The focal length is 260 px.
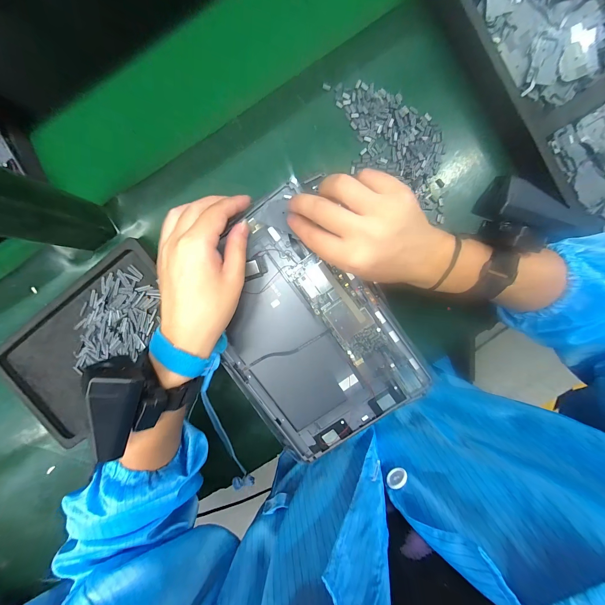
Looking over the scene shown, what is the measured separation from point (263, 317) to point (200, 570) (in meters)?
0.227

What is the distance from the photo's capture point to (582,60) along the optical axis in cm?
28.1

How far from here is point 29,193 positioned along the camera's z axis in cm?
23.7

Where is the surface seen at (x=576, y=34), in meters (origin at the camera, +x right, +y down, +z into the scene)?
(0.289, -0.282, 0.276)

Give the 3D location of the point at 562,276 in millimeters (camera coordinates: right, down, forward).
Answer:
(216, -22, 218)

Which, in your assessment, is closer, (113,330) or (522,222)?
(522,222)

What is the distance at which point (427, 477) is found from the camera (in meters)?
0.225

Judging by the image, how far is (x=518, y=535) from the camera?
0.542 ft

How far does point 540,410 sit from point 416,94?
357mm

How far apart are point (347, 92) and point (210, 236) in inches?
10.19

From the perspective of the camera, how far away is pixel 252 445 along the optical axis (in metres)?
0.354

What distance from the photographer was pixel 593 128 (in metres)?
0.297

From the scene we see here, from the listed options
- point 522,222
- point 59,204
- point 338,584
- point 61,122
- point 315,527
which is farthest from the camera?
point 61,122

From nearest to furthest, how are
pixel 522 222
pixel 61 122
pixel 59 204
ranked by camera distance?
pixel 522 222, pixel 59 204, pixel 61 122

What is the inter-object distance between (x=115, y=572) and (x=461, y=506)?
26.4cm

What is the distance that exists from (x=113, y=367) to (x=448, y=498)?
26.5 centimetres

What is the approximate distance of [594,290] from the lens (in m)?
0.207

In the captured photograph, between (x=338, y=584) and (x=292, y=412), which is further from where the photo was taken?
(x=292, y=412)

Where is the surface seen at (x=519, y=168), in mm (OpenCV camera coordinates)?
(251, -155, 304)

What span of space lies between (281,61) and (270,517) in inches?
19.44

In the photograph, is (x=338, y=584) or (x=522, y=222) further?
(x=522, y=222)

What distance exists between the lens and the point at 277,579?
19.5cm

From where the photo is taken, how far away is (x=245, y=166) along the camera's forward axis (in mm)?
322
